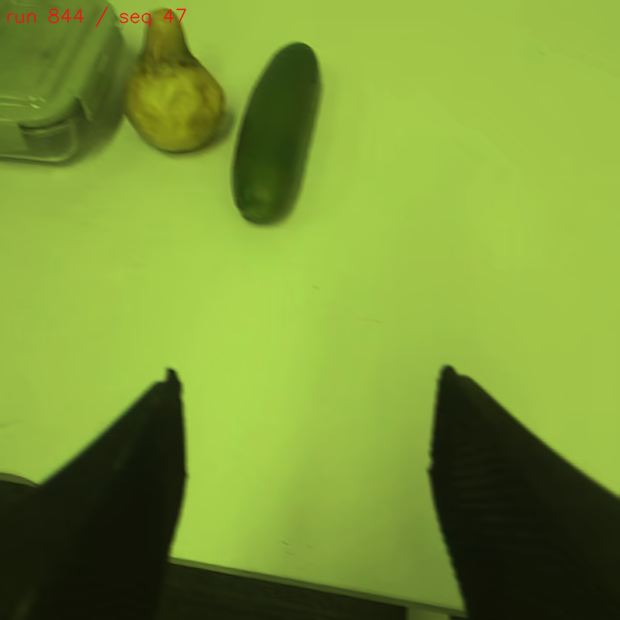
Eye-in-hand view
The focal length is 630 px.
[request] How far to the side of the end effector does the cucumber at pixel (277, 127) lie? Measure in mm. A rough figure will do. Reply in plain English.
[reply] Measured left/right from the fingertips, the cucumber at pixel (277, 127) sits 15 mm to the left.
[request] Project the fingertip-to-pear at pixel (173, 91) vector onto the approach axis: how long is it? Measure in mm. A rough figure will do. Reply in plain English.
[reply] Depth-wise, along the approach, the pear at pixel (173, 91) lies in front of the fingers by 334 mm.
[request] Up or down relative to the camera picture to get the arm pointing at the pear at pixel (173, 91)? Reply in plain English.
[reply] In the camera picture, the jaws need to travel toward the pear at pixel (173, 91) by going up.
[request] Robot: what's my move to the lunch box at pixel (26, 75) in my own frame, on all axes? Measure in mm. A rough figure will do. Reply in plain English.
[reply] The TCP reaches the lunch box at pixel (26, 75) after a tool-frame translation of 175 mm to the left, 27 mm up and 335 mm forward.
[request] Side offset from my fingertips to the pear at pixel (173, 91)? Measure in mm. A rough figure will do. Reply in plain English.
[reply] The horizontal offset in the image from the tool tip to the pear at pixel (173, 91) is 82 mm to the left.
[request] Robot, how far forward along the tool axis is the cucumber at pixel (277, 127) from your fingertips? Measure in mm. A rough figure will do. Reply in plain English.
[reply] To be level with the cucumber at pixel (277, 127), the gripper must still advance 333 mm.
